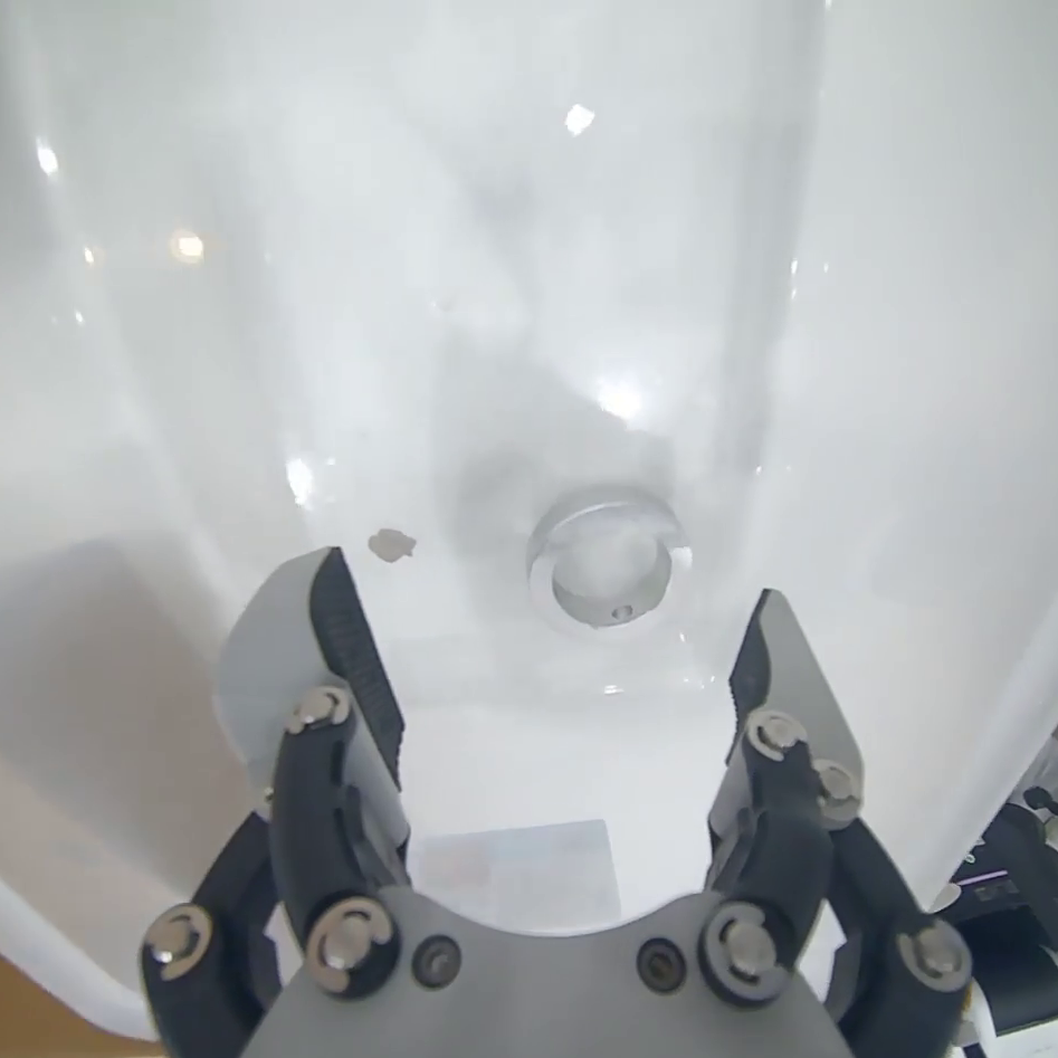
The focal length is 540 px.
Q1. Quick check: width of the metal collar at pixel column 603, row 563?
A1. Roughly 0.052 m.

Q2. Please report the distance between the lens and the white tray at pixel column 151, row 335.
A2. That's 0.130 m.

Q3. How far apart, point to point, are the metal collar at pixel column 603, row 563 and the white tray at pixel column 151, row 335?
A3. Just about 0.142 m.

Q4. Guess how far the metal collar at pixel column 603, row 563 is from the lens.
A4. 0.179 m or so.

